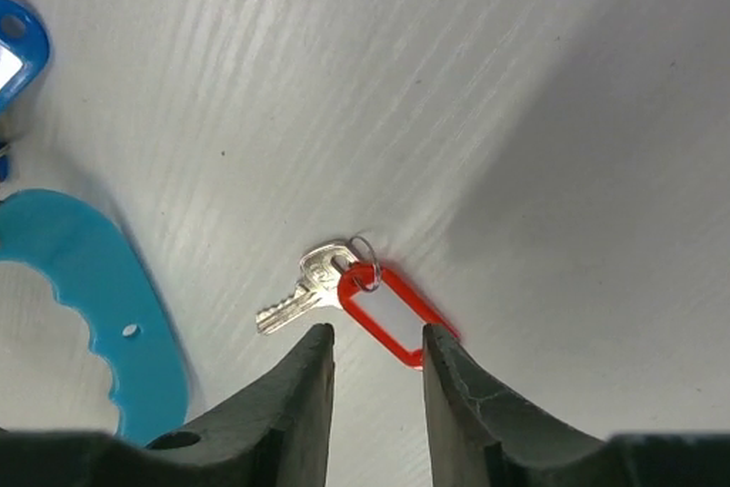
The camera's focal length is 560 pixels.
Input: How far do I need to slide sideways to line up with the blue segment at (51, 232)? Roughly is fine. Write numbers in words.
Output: Ten centimetres to the left
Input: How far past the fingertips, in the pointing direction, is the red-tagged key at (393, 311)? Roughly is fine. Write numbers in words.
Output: Two centimetres
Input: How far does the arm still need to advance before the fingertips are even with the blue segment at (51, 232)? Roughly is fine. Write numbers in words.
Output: Three centimetres
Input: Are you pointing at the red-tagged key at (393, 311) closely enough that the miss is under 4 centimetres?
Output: Yes
